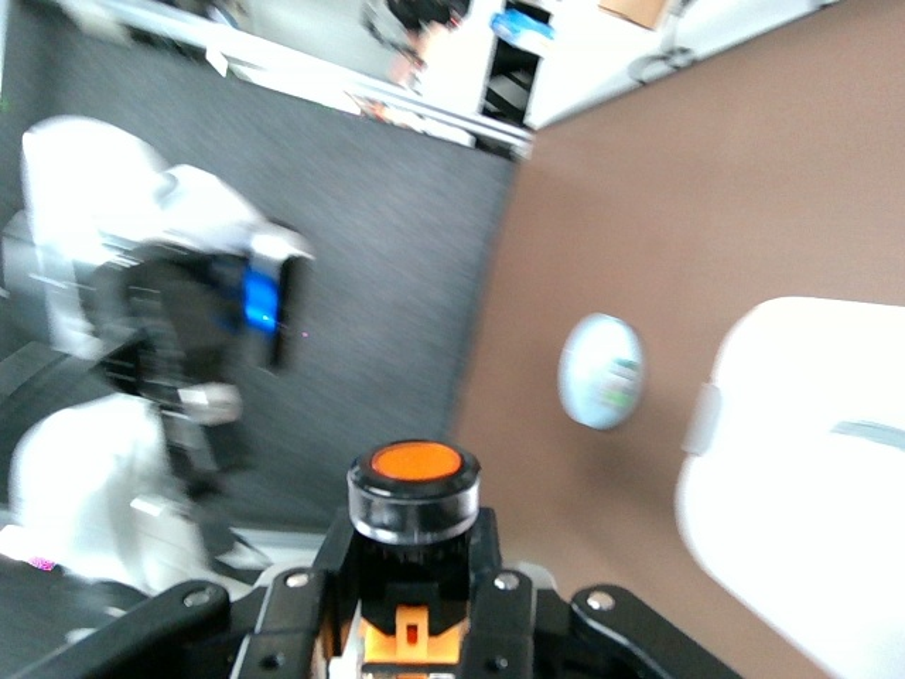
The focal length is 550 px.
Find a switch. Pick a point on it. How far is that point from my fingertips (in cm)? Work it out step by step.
Where the fingertips would meet: at (419, 541), depth ≈ 16.4 cm
Switch: at (407, 500), depth ≈ 12.6 cm
Ahead = object depth - fingertip depth = 12.6 - 16.4 = -3.8 cm
Right of the fingertips ≈ 0.0 cm
Down from the fingertips ≈ -2.3 cm
Distance = √(ahead² + right² + down²) = √((-3.8)² + 0.0² + (-2.3)²) = 4.4 cm
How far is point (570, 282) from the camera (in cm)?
106.1
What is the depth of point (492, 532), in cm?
14.3
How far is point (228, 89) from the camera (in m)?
1.301
